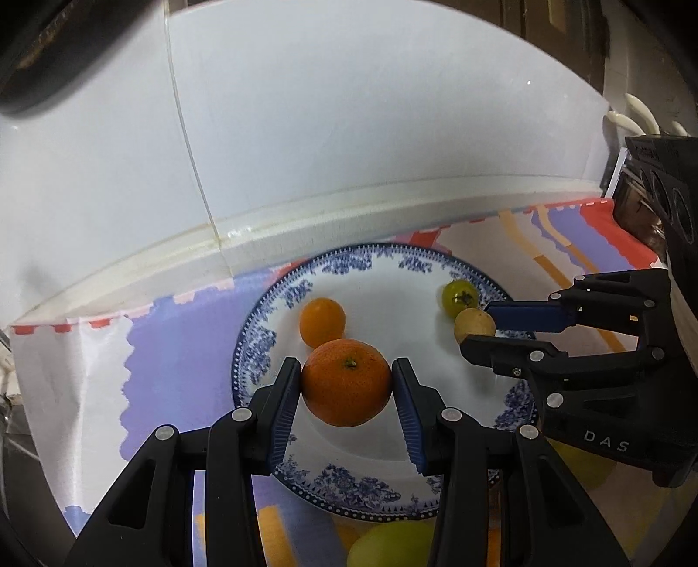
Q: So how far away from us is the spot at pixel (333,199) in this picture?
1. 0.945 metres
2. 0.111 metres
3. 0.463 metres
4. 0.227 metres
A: 4.
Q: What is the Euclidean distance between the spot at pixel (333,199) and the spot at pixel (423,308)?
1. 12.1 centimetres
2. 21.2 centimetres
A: 1.
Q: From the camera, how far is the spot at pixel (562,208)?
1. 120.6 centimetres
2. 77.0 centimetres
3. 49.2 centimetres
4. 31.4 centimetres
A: 4.
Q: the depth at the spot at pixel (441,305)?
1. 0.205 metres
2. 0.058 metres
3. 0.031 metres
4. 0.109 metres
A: 1.
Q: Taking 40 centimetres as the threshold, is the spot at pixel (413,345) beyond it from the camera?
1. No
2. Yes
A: 1.
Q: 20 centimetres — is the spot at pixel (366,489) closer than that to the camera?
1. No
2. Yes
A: 2.
